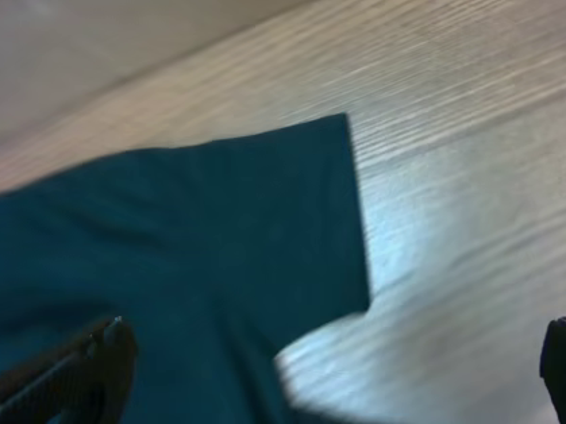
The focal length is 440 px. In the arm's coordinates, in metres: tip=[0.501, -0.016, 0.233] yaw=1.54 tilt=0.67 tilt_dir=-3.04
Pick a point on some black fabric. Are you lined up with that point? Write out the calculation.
Black fabric: at (196, 241)
Going straight down, the gripper lands at: (372, 300)
Gap right in the picture ≈ -0.144 m
Gap up in the picture ≈ 0.046 m
Picture right, in the arm's axes = (cos(yaw), sin(yaw)) = (cos(1.54), sin(1.54)) = (0.031, 1.000)
Picture up, in the arm's axes = (-sin(yaw), cos(yaw)) = (-1.000, 0.031)
Move = gap right · picture right + gap up · picture up = -0.144 · (0.031, 1.000) + 0.046 · (-1.000, 0.031) = (-0.050, -0.143) m
Goal = tip + move = (0.501, -0.016) + (-0.050, -0.143) = (0.451, -0.159) m
Distance to move = √((-0.050)² + (-0.143)²) = 0.151 m
Lined up (within 0.02 m)? 0.151 ≥ 0.02, so no
